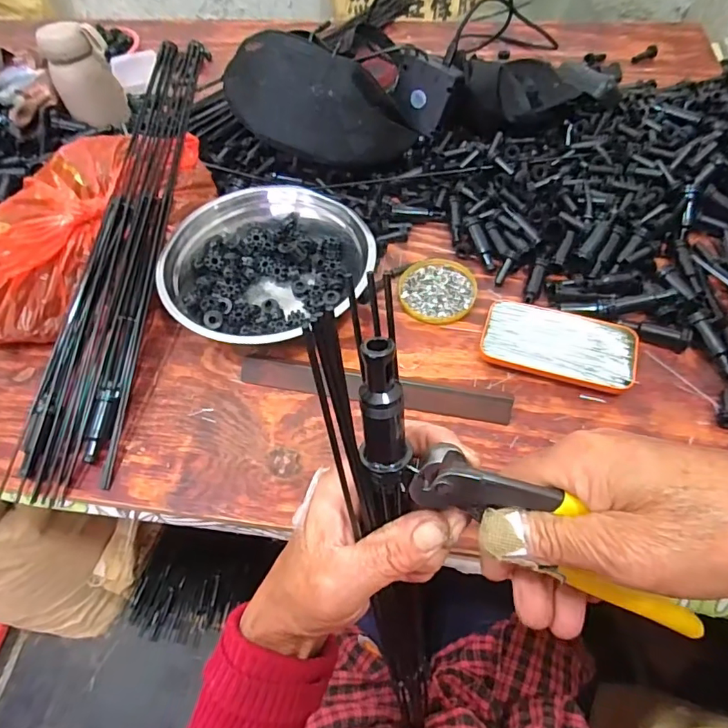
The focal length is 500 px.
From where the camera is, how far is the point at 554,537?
0.211 meters

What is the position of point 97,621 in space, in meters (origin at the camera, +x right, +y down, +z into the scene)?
(-0.568, 0.549, 1.073)

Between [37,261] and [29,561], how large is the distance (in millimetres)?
637

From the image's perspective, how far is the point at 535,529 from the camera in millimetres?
217

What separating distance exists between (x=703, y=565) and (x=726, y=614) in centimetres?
32.0

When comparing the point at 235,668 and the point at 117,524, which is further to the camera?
the point at 117,524

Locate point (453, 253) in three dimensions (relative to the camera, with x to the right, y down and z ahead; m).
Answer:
(0.106, -0.131, 0.598)

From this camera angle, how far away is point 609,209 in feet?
1.829

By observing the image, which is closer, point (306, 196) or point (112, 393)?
point (112, 393)

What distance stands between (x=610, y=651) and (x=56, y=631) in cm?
114.1

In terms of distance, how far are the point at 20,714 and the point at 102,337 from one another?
1.005m

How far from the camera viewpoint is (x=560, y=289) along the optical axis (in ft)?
1.742

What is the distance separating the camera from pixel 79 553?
37.45 inches

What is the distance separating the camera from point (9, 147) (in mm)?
694

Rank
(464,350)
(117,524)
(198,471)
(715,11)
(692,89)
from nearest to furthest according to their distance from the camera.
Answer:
(198,471) → (464,350) → (692,89) → (117,524) → (715,11)

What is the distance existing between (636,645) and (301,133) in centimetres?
110.6

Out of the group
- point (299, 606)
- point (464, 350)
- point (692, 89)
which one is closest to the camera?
point (299, 606)

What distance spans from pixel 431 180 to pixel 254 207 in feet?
0.750

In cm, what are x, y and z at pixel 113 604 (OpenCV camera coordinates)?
(-53.9, 51.8, 108.5)

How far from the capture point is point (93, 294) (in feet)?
1.683

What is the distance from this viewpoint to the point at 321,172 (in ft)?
2.166

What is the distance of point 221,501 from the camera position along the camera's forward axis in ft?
1.498

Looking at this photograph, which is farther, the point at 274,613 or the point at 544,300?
the point at 544,300
